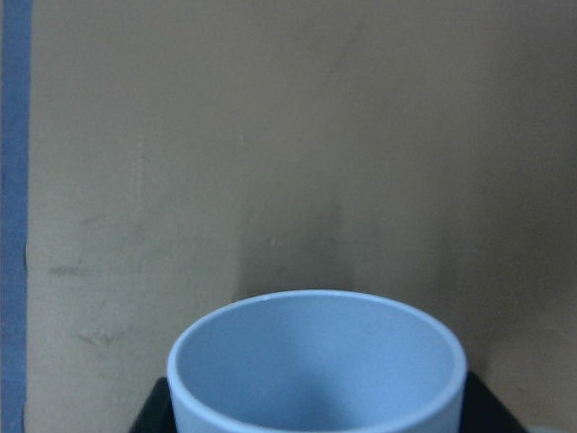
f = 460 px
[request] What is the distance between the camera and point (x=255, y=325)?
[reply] The depth is 15.9 cm.
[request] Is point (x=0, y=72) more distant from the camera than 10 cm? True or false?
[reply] true
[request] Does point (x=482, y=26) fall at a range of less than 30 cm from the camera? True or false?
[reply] true
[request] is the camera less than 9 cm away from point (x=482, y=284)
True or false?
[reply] false
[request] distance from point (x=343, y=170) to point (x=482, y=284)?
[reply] It's about 6.5 cm.
